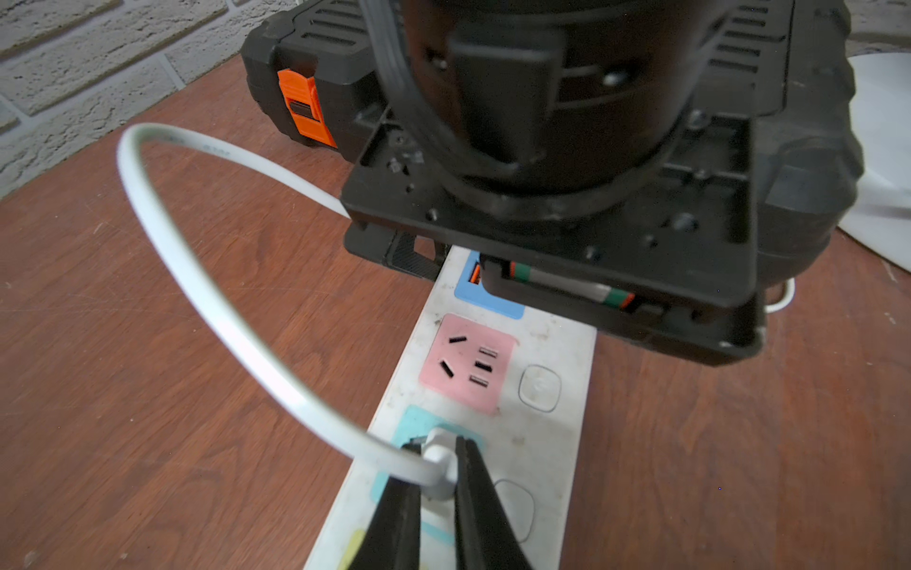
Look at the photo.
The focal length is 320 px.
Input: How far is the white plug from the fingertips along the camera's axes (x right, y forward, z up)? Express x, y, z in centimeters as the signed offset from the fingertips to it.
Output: (-0.2, -0.6, 0.6)
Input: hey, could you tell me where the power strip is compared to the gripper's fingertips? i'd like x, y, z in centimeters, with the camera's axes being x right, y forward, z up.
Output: (3.0, 2.2, -0.3)
